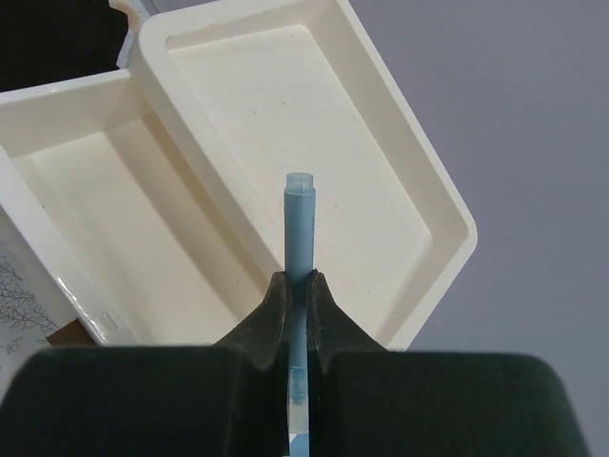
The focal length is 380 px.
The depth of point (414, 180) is 35.3 cm.
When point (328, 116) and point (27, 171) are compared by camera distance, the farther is point (328, 116).
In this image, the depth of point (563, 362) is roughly 45.2 cm.
